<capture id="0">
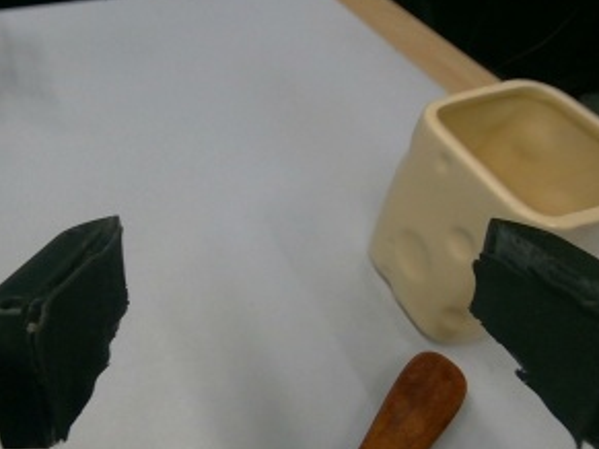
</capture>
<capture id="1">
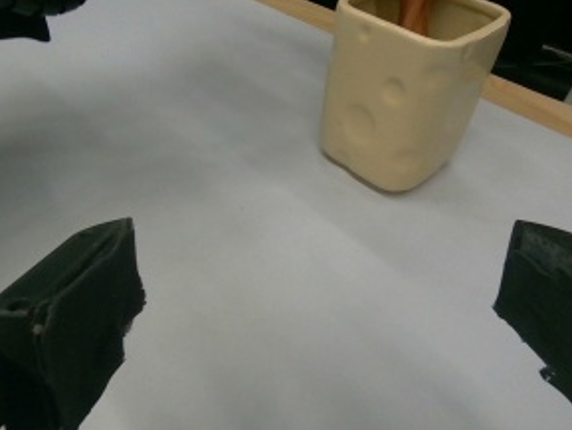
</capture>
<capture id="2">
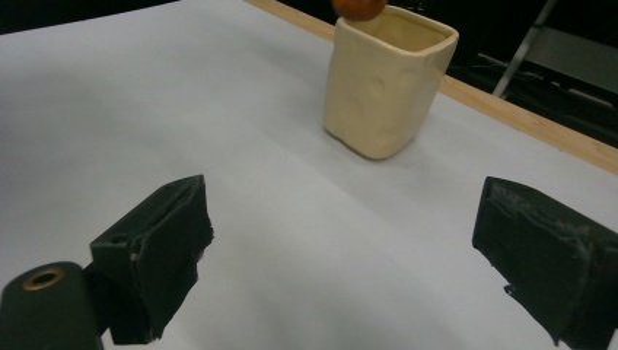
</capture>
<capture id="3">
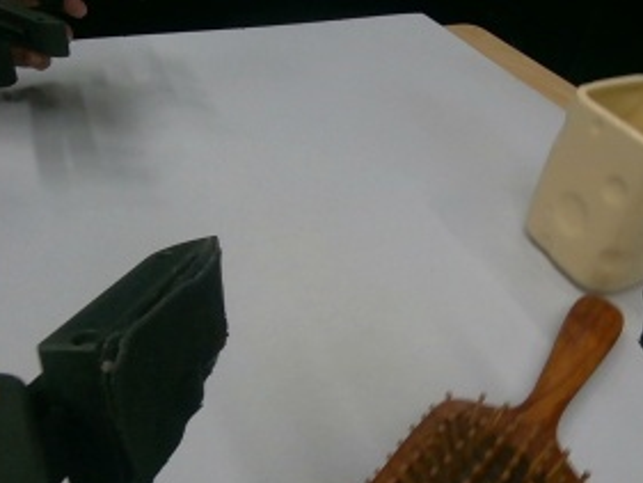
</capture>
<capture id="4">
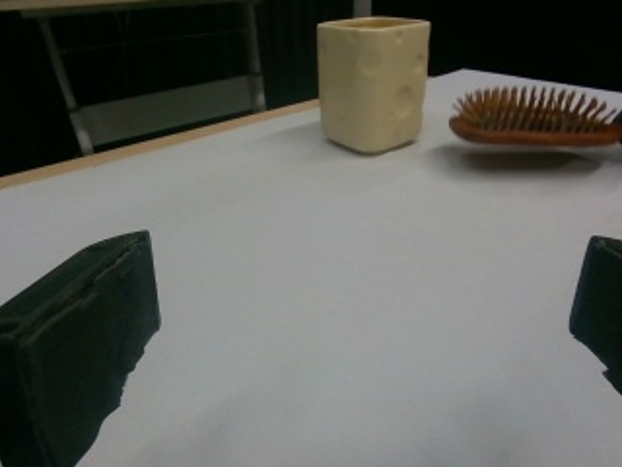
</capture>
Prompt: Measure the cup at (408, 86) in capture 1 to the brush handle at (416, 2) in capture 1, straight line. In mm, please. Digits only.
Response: 74

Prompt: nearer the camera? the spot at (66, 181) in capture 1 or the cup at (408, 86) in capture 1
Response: cup at (408, 86) in capture 1

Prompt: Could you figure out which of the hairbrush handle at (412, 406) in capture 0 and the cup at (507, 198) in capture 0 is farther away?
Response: hairbrush handle

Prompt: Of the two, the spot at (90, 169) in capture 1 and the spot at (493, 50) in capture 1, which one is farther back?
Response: spot at (90, 169) in capture 1

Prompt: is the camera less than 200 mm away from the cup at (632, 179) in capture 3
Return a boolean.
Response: false

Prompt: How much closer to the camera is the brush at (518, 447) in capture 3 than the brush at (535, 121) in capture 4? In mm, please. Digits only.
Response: 150

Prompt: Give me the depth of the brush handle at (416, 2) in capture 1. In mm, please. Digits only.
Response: 275

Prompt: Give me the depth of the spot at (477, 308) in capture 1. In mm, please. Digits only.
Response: 243

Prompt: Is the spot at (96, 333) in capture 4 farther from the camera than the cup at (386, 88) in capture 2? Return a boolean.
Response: false

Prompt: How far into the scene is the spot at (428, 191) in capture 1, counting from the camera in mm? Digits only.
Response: 309

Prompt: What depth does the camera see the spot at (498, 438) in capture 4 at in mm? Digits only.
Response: 157

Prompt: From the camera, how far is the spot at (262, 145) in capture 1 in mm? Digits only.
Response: 334

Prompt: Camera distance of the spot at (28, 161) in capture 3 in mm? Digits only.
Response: 383

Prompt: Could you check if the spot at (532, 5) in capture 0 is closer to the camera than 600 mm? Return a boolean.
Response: false

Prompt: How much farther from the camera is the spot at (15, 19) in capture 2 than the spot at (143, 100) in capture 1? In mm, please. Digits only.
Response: 85

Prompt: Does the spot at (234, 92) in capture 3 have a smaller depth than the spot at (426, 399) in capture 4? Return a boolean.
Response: false

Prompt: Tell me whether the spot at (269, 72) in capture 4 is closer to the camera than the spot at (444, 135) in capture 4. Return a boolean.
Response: false

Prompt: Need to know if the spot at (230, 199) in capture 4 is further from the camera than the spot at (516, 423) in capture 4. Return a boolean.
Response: true

